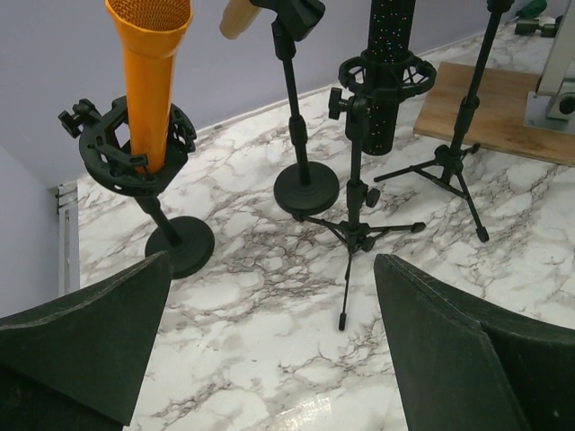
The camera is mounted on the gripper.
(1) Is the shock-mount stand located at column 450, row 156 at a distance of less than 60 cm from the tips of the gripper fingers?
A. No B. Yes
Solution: B.
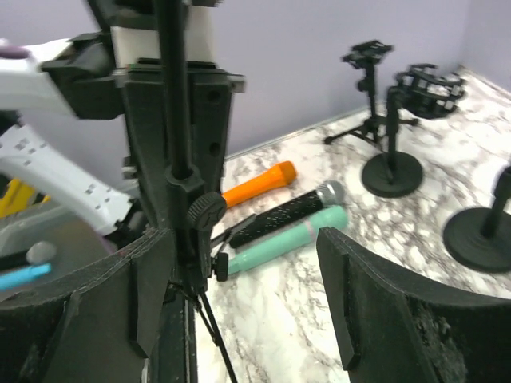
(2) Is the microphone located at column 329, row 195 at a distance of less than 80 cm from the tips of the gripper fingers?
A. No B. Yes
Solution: B.
